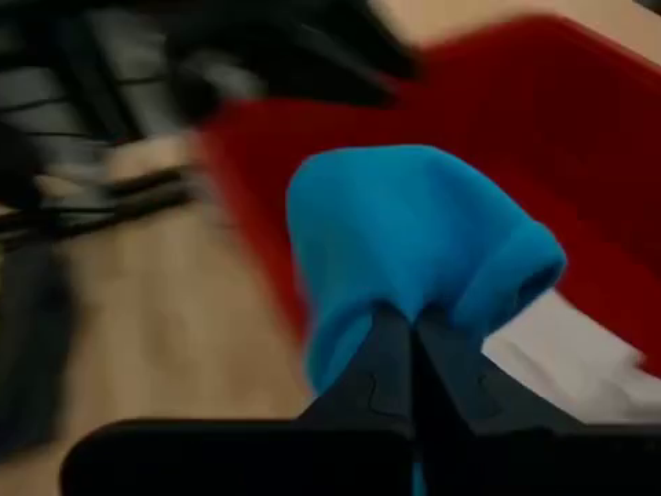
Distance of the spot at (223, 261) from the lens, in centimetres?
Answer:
62.5 centimetres.
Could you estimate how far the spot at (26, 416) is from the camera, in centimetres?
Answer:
48.4 centimetres.
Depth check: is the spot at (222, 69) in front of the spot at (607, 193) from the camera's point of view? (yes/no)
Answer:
Yes.
